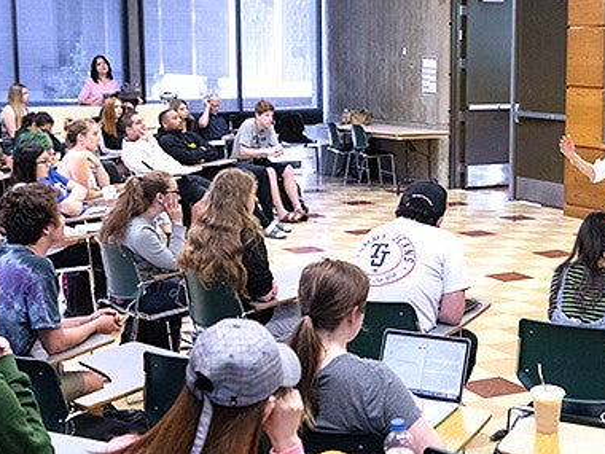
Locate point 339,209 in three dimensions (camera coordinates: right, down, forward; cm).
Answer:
(43, -20, 1249)

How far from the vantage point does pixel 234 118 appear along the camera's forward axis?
52.8ft

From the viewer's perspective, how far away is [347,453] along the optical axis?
9.94ft

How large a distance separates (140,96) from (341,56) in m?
3.04

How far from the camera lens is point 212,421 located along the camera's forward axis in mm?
2061

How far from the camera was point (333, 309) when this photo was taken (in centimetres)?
307

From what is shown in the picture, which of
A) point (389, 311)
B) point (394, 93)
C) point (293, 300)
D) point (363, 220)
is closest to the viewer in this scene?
point (389, 311)

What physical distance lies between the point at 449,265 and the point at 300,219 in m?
6.94

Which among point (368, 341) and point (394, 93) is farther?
point (394, 93)

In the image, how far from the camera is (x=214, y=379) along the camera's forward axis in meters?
2.04

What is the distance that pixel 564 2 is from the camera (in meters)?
11.7

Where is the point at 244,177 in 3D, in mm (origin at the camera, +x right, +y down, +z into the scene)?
(-285, -244, 5464)

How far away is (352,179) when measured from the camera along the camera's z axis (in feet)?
50.5

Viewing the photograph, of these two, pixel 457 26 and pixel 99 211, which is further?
pixel 457 26

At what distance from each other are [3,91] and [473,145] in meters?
6.46

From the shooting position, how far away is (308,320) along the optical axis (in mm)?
3046

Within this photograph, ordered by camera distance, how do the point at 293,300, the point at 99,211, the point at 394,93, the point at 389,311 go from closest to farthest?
the point at 389,311 < the point at 293,300 < the point at 99,211 < the point at 394,93

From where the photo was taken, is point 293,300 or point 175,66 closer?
point 293,300

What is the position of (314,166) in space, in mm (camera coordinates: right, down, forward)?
(182, -904, 16432)

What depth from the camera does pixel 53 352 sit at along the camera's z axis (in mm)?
4213

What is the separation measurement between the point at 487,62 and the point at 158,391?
34.4ft

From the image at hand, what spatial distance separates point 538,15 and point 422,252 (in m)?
8.11

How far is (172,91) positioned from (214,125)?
3.01 m
